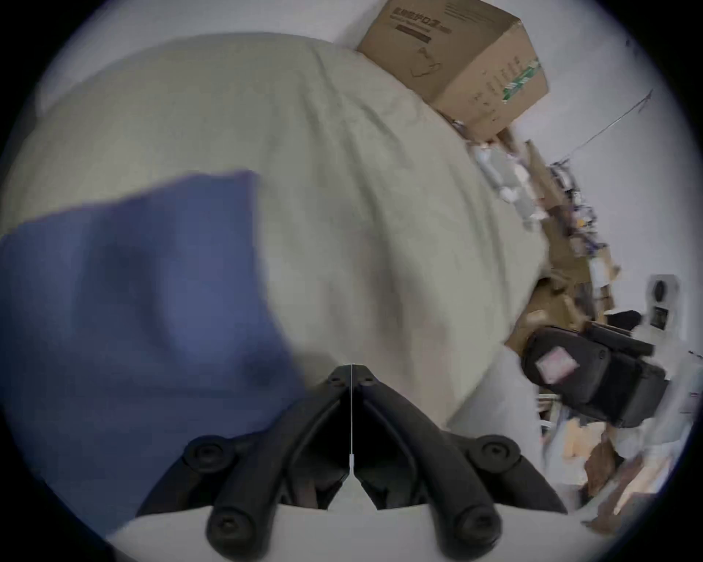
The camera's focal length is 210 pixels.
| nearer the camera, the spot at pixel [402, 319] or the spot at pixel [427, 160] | The spot at pixel [402, 319]. |
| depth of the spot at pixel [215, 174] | 12 centimeters. |
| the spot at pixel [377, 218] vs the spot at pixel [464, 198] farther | The spot at pixel [464, 198]. |
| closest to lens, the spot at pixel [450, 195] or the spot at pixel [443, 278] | The spot at pixel [443, 278]. |
